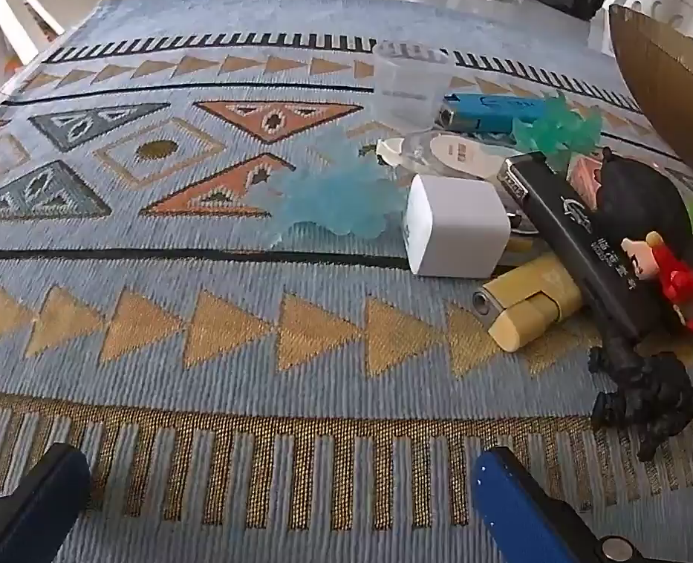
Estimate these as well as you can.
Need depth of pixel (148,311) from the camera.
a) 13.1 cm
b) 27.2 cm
a
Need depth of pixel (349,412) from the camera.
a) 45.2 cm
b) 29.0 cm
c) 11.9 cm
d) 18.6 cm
c
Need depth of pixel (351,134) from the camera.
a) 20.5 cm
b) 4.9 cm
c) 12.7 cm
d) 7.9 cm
a
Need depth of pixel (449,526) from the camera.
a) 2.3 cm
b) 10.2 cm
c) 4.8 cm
b
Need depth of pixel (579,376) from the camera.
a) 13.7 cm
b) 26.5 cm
a
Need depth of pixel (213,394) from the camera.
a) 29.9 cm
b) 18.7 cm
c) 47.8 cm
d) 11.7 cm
d
